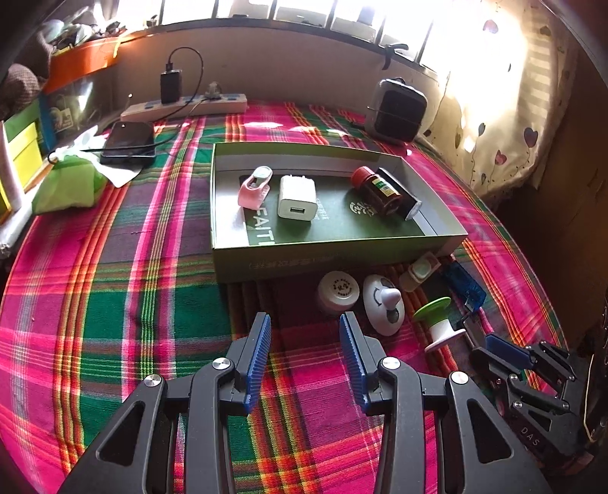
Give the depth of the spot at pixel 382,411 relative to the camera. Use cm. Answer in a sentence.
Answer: Seen from the camera, the spot at pixel 382,411 lies at a depth of 6.3 cm.
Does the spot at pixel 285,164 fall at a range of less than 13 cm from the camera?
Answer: No.
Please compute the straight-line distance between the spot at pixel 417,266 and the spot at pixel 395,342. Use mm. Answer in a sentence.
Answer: The segment joining the spot at pixel 417,266 and the spot at pixel 395,342 has a length of 63 mm.
